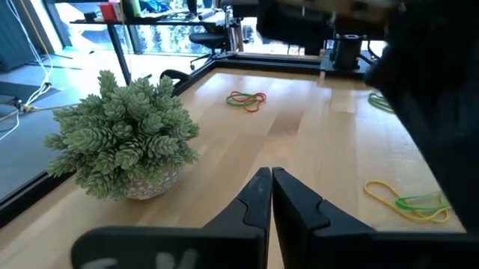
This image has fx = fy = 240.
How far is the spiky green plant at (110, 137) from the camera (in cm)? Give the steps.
True span ~ 15.1 cm
Edges: (49, 173), (178, 98)
Span in pixels = sqrt((178 - 49)**2 + (173 - 98)**2) = 149 px
Depth = focal length * true span / span in pixels = 240 * 15.1 / 149 = 24.3 cm
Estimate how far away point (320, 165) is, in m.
0.342
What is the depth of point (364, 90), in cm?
54.3
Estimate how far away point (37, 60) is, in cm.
355.2
